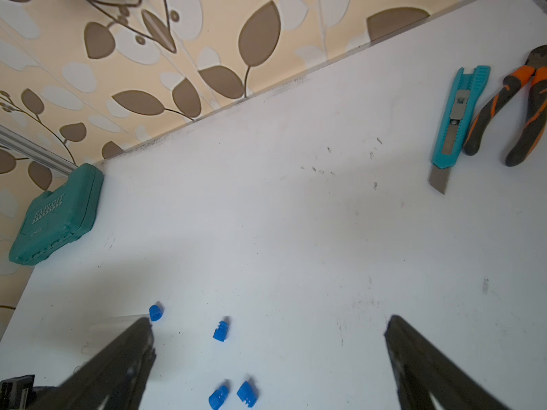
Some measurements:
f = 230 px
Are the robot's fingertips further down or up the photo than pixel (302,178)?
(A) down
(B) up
(A) down

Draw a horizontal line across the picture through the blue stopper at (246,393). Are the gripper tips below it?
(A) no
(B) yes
(A) no

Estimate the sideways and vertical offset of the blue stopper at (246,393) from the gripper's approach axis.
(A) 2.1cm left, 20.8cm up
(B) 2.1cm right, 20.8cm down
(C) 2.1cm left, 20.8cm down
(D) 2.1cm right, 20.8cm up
(C) 2.1cm left, 20.8cm down

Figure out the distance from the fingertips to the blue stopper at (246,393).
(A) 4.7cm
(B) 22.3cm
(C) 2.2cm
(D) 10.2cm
(B) 22.3cm

